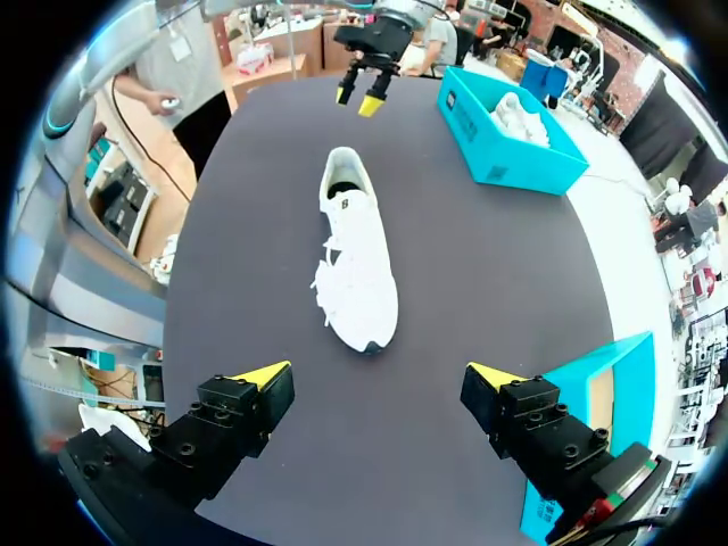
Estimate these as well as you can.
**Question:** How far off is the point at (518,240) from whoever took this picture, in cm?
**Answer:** Approx. 42.1cm.

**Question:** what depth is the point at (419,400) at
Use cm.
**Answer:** Approx. 31.2cm.

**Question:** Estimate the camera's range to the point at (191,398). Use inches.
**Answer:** Approx. 10.7in.

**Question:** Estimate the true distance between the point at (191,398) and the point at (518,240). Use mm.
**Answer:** Approx. 674mm.

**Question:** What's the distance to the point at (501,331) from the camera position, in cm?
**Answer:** Approx. 35.5cm.

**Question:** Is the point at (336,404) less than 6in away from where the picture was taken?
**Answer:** No.

